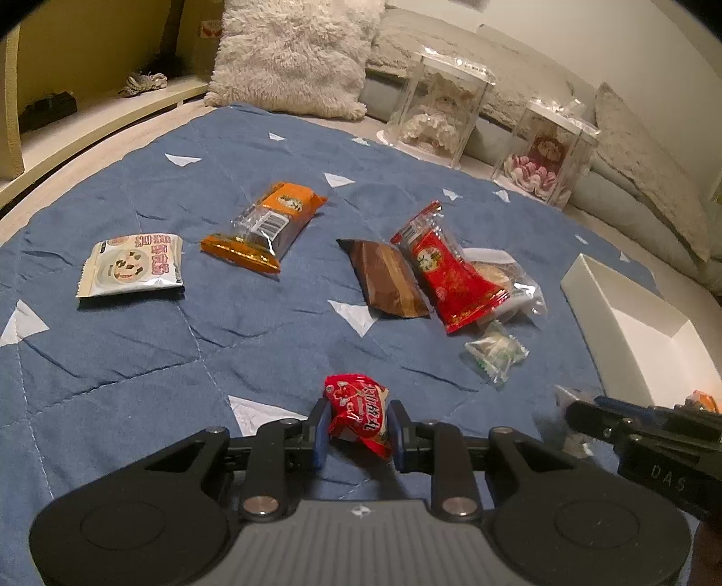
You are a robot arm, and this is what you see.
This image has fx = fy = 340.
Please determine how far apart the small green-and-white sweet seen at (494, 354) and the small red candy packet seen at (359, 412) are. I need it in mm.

140 mm.

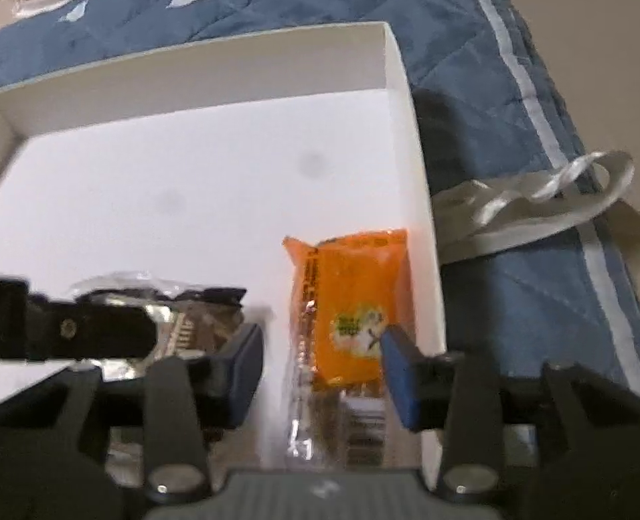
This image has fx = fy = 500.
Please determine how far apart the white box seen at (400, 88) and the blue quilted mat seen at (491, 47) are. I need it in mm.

136 mm.

